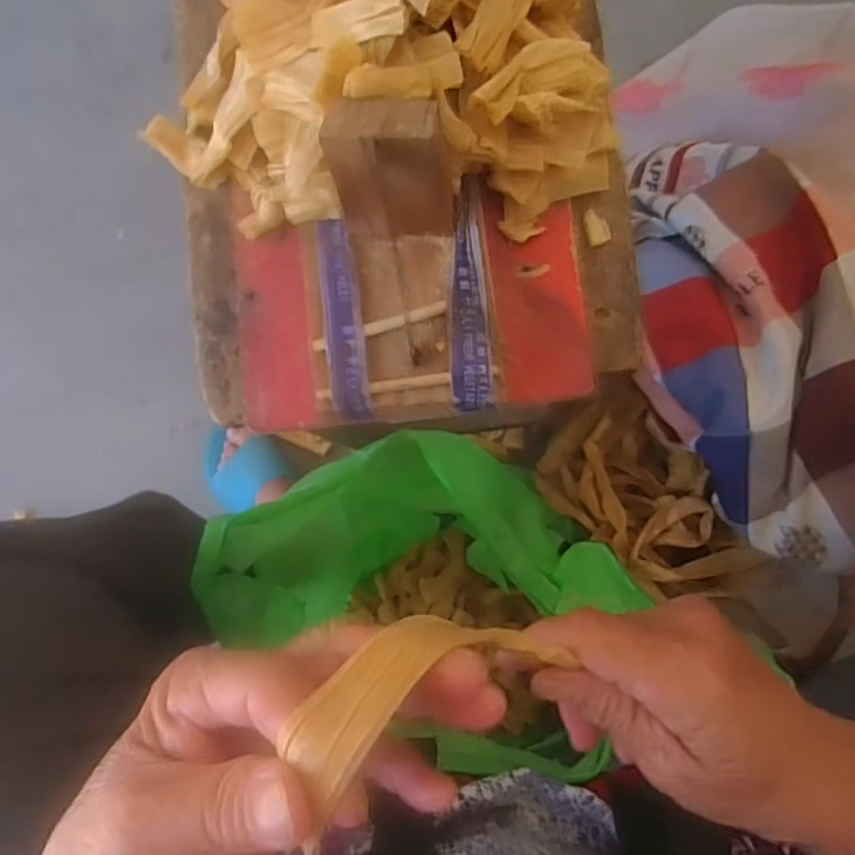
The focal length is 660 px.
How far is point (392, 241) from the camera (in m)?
0.232
